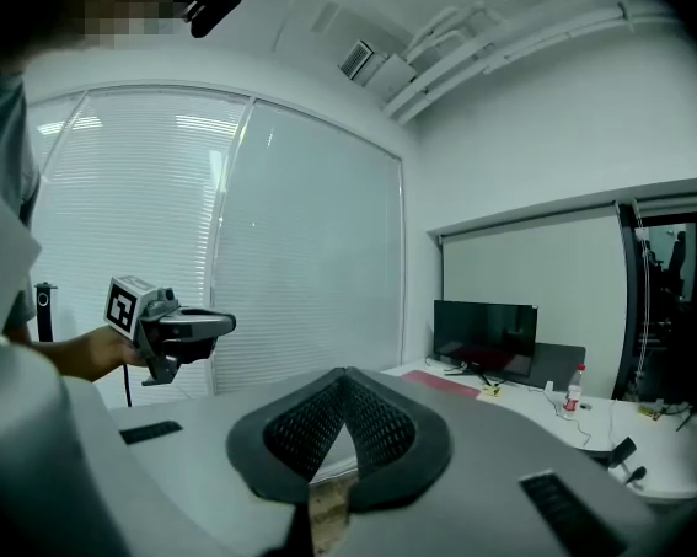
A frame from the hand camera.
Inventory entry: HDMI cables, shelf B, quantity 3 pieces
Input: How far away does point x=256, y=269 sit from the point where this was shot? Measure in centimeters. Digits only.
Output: 80.4
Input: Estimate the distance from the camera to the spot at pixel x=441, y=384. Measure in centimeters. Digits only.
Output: 88.6
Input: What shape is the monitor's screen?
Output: The monitor's screen is rectangular.
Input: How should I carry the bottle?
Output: Upright, with a gentle grip.
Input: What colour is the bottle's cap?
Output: The bottle's cap is red.
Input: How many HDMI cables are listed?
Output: The inventory lists 3 HDMI cables.
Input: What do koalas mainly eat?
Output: Eucalyptus leaves.
